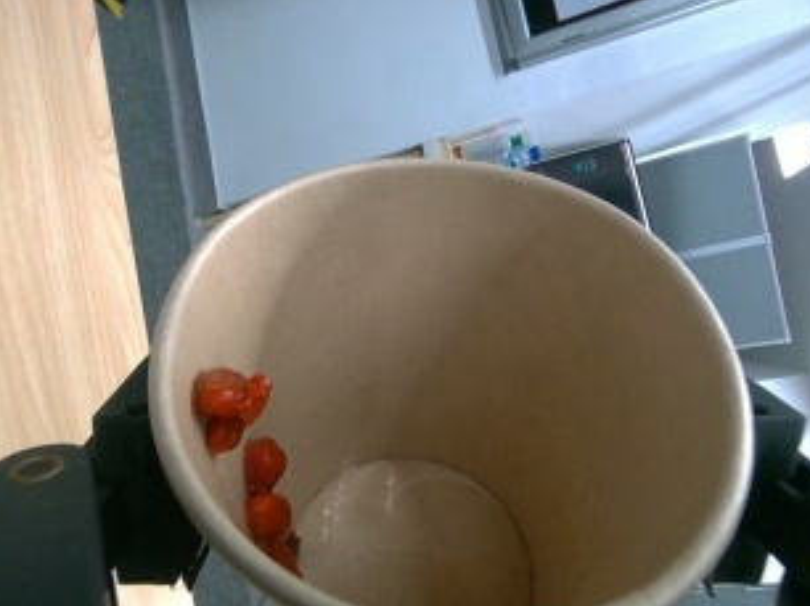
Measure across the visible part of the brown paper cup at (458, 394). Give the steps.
Actual size ≈ 7.1 cm
Edges: (152, 394), (745, 394)
Size in pixels = 745 - 152 = 593 px
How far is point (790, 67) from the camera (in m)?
1.372
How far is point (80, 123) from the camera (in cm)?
43.6
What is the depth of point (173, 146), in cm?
157.9
